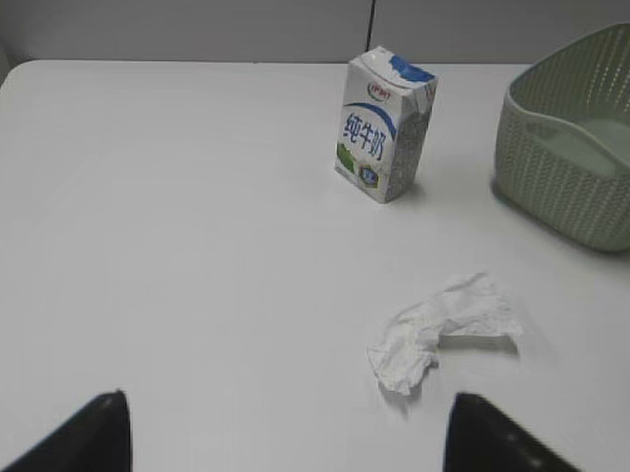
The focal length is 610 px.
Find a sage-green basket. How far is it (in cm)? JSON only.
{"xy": [578, 165], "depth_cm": 44.8}
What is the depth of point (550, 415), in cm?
39.6
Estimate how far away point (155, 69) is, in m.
0.686
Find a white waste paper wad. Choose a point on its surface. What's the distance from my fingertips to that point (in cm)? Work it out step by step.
Where the fingertips would meet: pixel (288, 442), depth ≈ 12.0 cm
White waste paper wad: pixel (469, 307), depth ≈ 43.1 cm
Forward = object depth - fingertip depth = 43.1 - 12.0 = 31.1 cm
Right of the fingertips ≈ 13.2 cm
Down from the fingertips ≈ -1.1 cm
Distance = sqrt(forward^2 + right^2 + down^2) = sqrt(31.1^2 + 13.2^2 + (-1.1)^2) = 33.8 cm
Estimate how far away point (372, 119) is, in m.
0.492
